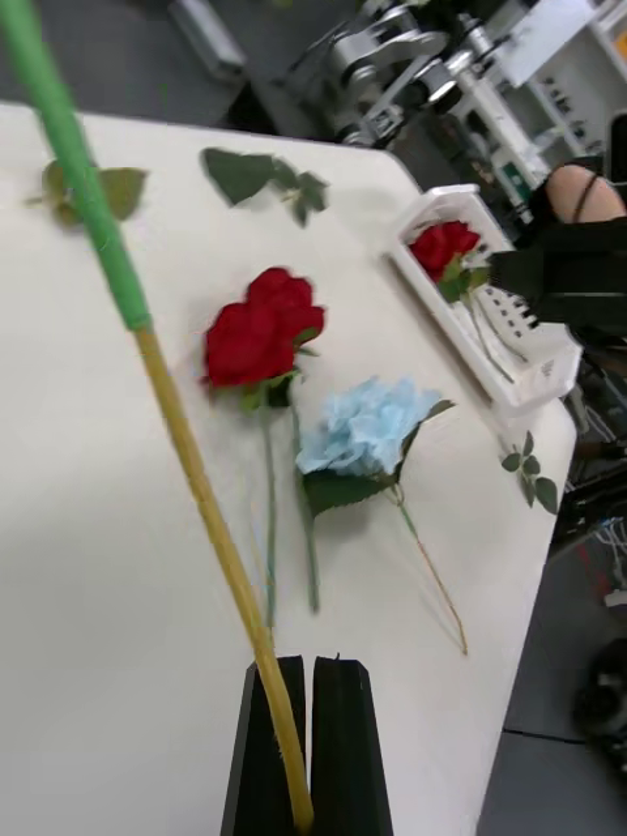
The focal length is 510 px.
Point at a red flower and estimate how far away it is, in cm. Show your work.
Location: (434, 251)
Edge pixels: (428, 228), (454, 256)
Size in the image = sqrt((454 - 428)^2 + (256 - 228)^2) = 38 px
Actual size ≈ 6.2 cm
Depth = focal length * actual size / size in the image = 510 * 6.2 / 38 = 83.2 cm
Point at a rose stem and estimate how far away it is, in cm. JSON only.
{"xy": [312, 562], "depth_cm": 42.7}
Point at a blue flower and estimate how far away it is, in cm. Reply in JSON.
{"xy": [369, 427], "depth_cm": 42.3}
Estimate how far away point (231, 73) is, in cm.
241.7
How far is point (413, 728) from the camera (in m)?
0.42
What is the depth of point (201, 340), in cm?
46.2
